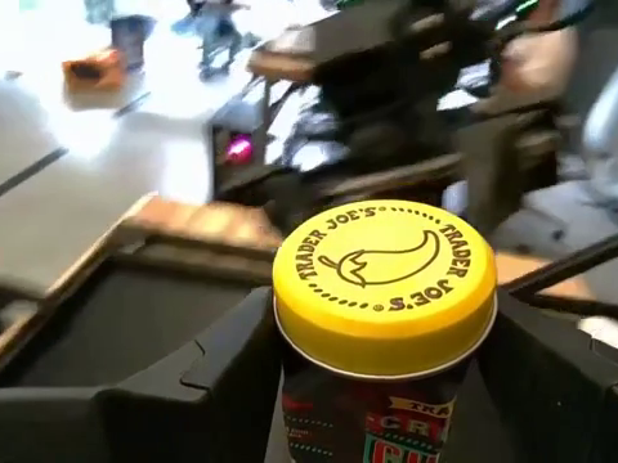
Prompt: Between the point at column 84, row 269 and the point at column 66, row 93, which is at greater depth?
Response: point at column 66, row 93

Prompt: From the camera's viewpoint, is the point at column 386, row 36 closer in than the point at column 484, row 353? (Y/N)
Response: N

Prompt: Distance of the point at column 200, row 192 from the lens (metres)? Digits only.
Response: 2.28

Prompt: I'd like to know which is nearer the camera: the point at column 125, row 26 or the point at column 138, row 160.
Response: point at column 138, row 160

